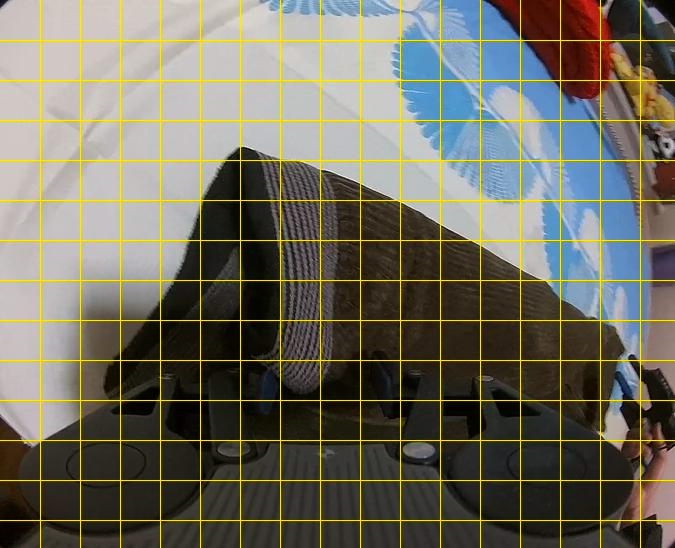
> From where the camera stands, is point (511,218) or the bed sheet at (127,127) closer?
Going with the bed sheet at (127,127).
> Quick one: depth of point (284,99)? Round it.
Roughly 21cm from the viewpoint.
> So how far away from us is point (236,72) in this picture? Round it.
Depth: 20cm.
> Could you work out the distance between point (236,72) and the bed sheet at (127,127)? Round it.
It comes to 9cm.
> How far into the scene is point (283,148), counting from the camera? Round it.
The camera is 21cm from point (283,148).
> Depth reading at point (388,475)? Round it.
About 5cm.
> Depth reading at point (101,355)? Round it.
I'd estimate 15cm.
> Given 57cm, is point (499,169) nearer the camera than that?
yes
